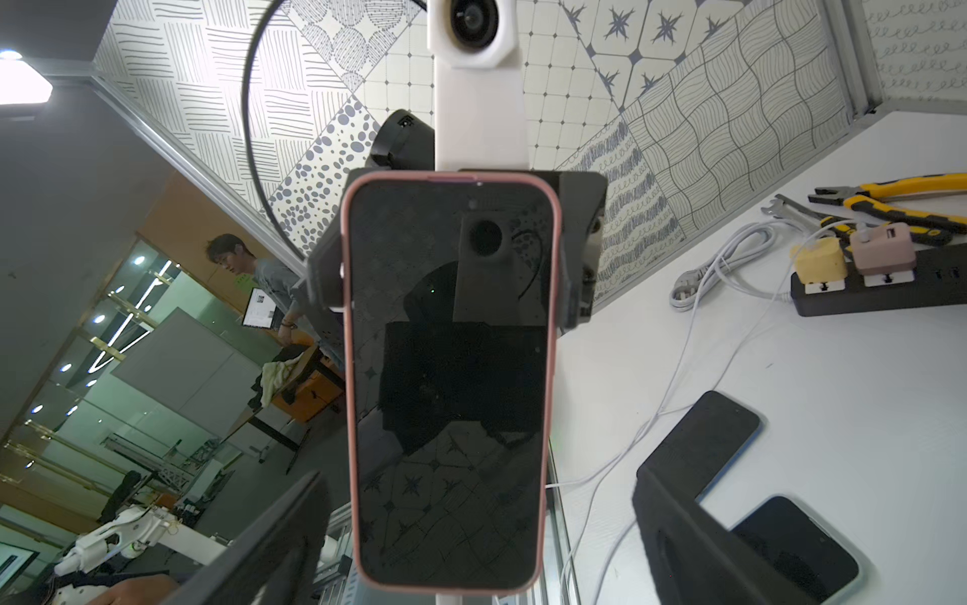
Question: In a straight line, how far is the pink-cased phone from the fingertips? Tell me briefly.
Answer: 92 millimeters away.

